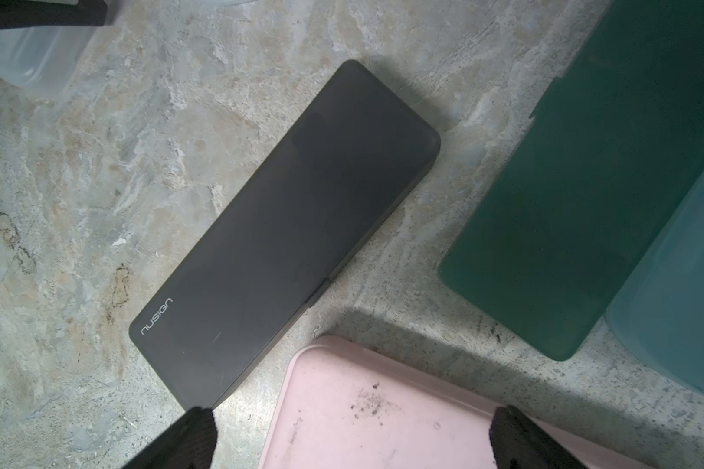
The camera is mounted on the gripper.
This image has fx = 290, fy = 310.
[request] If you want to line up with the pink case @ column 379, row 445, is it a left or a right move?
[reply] Confirmed: right.
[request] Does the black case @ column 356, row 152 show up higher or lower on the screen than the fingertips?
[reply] The black case @ column 356, row 152 is higher in the shot.
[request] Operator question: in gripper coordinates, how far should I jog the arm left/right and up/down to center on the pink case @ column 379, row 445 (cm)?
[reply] Move the gripper 1.7 centimetres right and 4.9 centimetres down.
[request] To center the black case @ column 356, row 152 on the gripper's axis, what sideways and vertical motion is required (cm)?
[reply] You'd move 0.6 centimetres right and 6.5 centimetres up.
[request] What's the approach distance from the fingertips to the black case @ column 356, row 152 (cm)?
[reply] About 10.0 centimetres, forward only.
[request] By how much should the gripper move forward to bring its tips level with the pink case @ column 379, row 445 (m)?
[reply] I'd say 0.025 metres.
